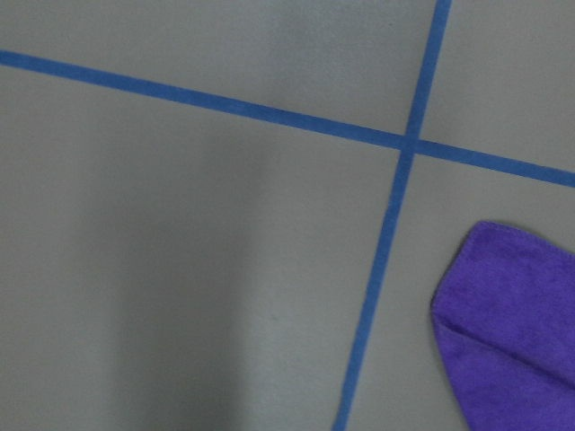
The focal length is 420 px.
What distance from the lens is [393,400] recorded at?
0.977 feet

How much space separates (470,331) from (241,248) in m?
0.173

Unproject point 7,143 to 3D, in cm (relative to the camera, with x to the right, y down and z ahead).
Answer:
(-19.2, -4.8, 28.2)

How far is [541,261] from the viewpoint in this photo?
0.955ft

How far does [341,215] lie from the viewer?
0.288m

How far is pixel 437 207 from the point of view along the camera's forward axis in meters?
0.289

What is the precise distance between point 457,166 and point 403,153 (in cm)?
3.9

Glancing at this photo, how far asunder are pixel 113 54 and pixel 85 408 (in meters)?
0.248

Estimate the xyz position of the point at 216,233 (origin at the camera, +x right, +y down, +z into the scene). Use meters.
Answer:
(-0.050, 0.014, 0.288)

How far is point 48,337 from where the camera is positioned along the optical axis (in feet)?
0.956

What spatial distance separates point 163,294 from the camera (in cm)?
29.0

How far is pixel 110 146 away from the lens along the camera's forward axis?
283mm

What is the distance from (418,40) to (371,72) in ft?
0.124

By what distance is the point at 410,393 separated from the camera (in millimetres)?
298

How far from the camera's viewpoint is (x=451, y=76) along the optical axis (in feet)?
0.927

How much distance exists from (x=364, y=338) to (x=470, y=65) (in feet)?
0.663

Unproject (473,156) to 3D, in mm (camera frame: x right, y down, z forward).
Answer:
(127, -40, 285)

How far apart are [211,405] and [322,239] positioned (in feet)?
0.467
